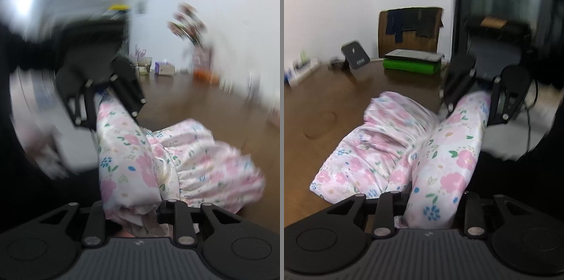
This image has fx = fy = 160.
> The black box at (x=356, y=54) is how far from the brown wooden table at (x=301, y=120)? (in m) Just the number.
0.235
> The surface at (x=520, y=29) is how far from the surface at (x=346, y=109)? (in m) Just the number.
0.337
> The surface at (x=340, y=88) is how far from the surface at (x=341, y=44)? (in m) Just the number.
0.702
